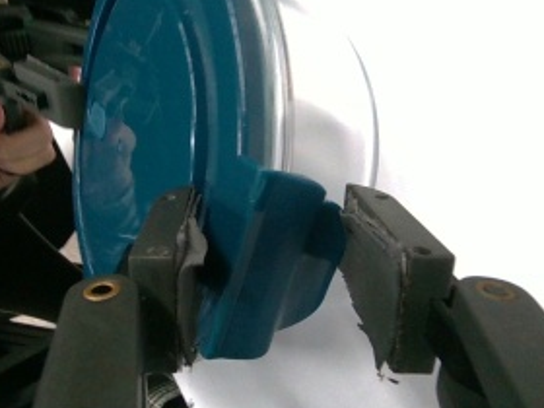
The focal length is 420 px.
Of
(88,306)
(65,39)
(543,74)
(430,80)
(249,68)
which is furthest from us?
(65,39)

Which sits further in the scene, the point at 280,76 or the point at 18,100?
the point at 18,100

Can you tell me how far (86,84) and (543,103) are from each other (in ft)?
0.62

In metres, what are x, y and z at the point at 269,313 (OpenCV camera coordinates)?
(-0.001, 0.025, 0.095)

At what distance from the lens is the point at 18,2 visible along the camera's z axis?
0.23 meters

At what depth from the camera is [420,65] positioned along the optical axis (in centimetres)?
18.5

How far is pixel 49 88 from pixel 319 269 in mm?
152

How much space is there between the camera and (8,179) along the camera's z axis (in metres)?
0.29

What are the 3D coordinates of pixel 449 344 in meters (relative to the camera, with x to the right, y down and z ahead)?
(0.028, 0.022, 0.069)

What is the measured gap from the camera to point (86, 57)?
195 mm

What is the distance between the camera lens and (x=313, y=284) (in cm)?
10.7

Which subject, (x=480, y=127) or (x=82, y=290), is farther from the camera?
(x=480, y=127)

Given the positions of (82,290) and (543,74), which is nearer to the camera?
(82,290)

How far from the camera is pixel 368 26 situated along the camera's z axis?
0.691 feet

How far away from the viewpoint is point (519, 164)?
149 millimetres

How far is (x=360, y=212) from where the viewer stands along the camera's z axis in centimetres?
9.3

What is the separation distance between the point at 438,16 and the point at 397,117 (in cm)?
5.0

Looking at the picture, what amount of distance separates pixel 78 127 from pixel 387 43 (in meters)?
0.15

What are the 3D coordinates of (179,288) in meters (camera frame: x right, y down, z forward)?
(-0.016, 0.014, 0.071)

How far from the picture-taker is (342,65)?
21.1 cm

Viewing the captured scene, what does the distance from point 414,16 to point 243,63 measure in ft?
0.45

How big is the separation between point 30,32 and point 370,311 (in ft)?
0.80

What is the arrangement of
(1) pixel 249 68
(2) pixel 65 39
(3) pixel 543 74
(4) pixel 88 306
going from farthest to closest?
(2) pixel 65 39 → (3) pixel 543 74 → (1) pixel 249 68 → (4) pixel 88 306
